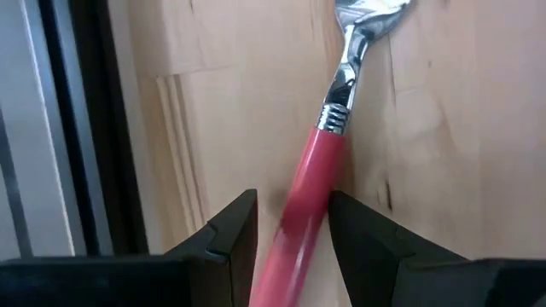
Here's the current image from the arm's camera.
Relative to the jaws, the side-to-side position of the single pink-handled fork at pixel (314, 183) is 0.3 cm to the right.
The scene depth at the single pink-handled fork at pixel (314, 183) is 9.4 cm.
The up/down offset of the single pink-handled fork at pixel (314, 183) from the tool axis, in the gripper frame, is 1.4 cm up.
